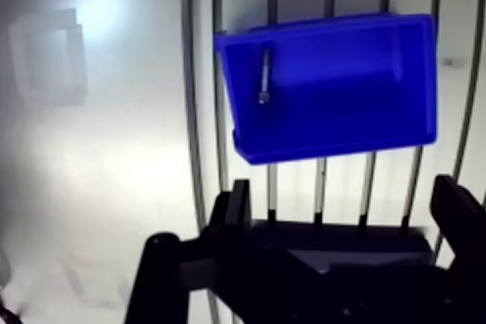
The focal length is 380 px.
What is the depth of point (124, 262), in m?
0.42
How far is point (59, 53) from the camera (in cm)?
32.7
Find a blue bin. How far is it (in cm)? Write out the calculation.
Location: (353, 141)
Edges: (322, 18), (339, 155)
Size in pixels = sqrt((339 - 322)^2 + (155 - 18)^2) = 138 px
True size ≈ 10.7 cm
Depth = focal length * true size / size in pixels = 380 * 10.7 / 138 = 29.5 cm
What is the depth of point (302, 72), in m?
0.34
